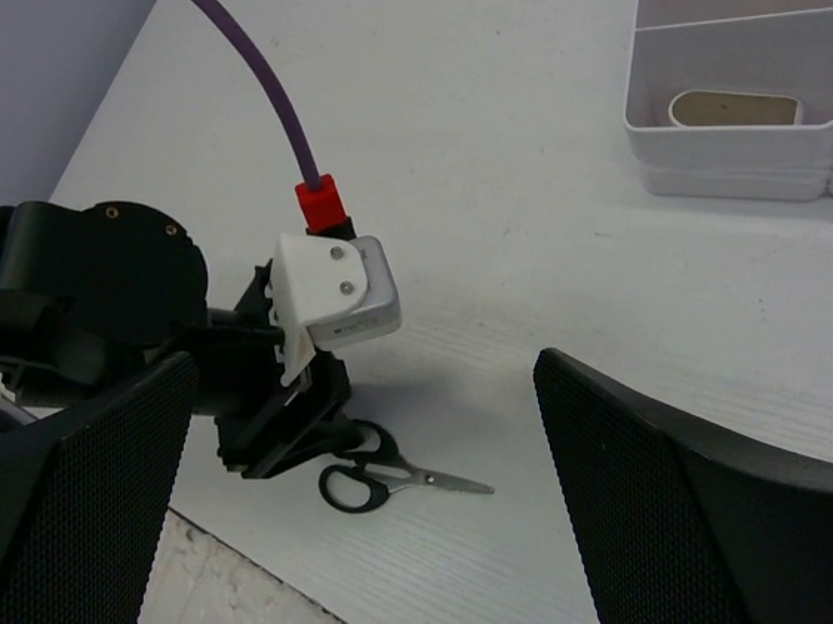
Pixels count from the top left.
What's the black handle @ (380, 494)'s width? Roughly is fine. 28 mm
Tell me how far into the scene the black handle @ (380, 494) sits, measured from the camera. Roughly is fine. 366 mm
